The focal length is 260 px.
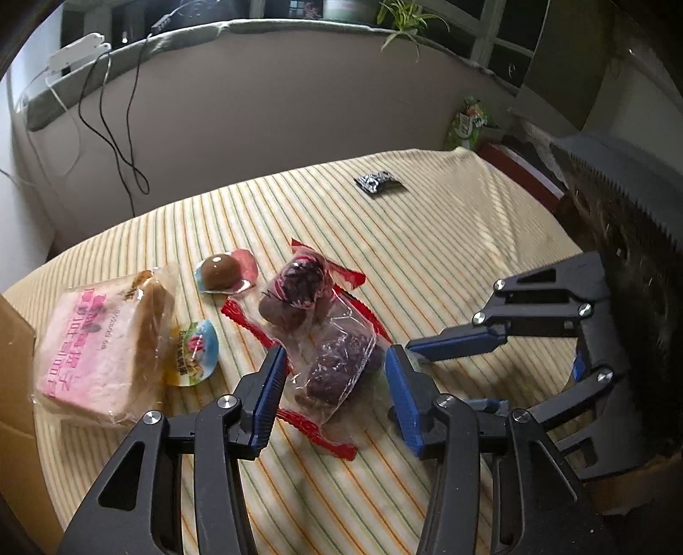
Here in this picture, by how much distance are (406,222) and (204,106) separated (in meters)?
0.445

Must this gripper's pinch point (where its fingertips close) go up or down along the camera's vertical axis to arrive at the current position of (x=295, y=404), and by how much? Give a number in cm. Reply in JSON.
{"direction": "down", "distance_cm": 2.7}

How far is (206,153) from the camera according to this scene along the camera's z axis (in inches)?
17.68

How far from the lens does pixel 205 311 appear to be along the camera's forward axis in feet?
0.505

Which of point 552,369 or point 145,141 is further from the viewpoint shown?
point 145,141

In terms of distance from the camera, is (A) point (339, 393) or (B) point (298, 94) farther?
(B) point (298, 94)

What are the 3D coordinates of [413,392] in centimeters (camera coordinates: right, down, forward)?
(2.7, 3.8, 8.5)

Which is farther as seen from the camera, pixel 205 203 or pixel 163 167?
pixel 163 167

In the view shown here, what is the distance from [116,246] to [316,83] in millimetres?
505

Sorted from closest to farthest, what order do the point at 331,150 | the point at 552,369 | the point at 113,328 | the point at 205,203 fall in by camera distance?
the point at 113,328 → the point at 552,369 → the point at 205,203 → the point at 331,150

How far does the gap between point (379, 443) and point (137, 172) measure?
594 mm

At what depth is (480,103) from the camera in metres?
0.620

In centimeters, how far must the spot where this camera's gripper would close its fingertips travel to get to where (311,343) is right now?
1.3

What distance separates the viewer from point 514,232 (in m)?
0.252

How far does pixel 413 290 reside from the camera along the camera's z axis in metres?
0.185

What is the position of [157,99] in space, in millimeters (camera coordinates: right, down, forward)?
(-324, -334, 303)

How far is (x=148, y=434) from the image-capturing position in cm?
5.4

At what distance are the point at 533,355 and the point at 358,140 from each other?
25.24 inches

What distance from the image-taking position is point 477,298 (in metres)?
0.187

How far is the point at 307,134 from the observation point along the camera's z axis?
1.774ft

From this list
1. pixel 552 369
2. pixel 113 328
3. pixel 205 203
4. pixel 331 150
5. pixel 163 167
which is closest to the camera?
pixel 113 328

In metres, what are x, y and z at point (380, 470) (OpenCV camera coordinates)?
(0.023, 0.098, 0.111)

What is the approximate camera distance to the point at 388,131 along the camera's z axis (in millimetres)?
641

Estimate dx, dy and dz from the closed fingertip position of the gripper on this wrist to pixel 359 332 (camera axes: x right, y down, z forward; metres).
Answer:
(0.012, -0.010, 0.001)

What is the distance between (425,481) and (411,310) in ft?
0.368

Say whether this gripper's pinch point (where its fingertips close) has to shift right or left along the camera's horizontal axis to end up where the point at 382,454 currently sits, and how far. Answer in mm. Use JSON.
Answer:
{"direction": "right", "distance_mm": 25}

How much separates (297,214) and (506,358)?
8.00 inches
